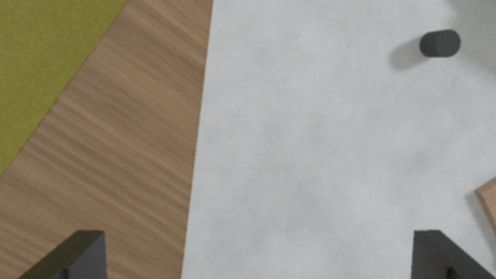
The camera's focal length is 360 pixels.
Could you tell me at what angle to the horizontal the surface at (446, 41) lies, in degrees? 0 degrees.
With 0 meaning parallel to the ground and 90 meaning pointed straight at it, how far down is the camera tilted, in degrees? 77 degrees.
